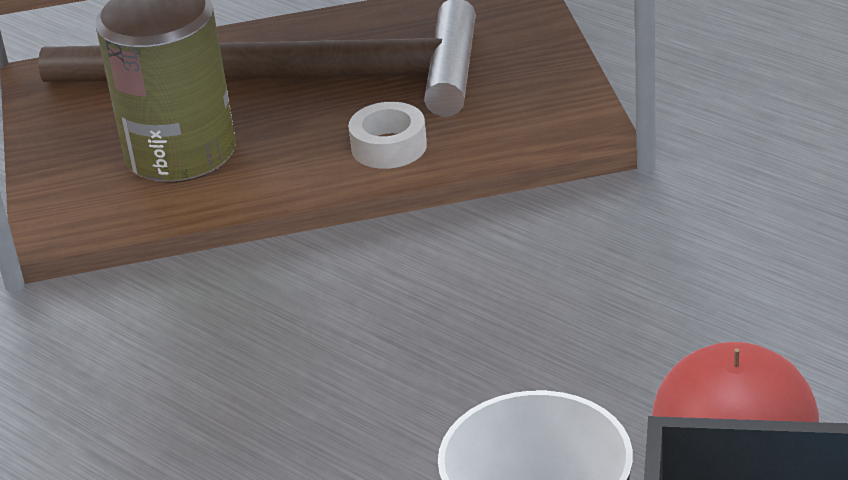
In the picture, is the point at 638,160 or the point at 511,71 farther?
the point at 511,71

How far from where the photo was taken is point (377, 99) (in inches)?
49.99

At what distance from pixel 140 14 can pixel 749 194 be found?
1.303ft

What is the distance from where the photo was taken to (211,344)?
3.603 feet

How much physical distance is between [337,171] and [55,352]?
0.221 m

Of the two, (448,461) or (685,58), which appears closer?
(448,461)

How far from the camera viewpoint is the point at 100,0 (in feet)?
4.727

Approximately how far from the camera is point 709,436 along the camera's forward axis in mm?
838

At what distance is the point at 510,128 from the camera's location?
1.229m

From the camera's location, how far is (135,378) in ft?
3.541

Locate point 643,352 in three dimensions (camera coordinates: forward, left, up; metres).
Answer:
(1.062, -0.125, -0.064)

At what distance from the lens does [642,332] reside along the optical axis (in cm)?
107.6

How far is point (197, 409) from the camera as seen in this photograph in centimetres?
105.3

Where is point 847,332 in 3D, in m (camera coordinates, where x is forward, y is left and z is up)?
(1.062, -0.240, -0.053)

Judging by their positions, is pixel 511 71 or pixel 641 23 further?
pixel 511 71

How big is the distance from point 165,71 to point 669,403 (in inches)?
15.88

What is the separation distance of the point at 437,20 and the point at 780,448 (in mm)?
555
